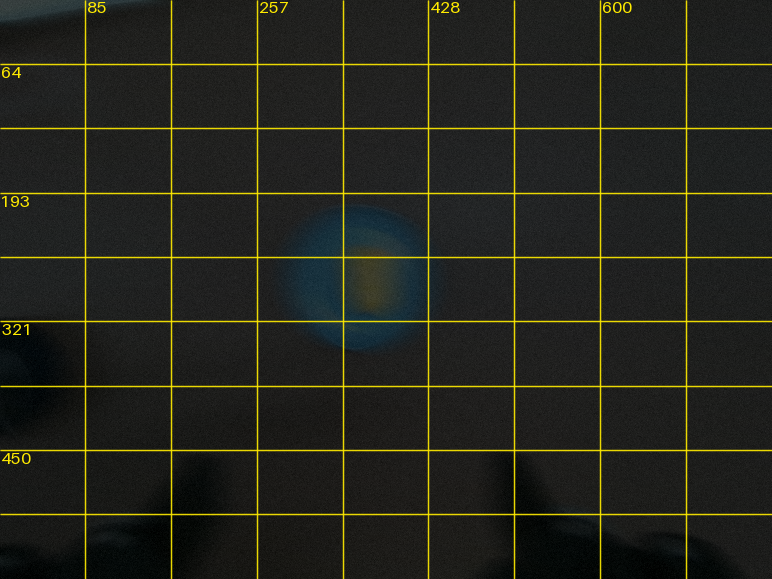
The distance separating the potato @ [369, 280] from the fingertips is 45 cm.
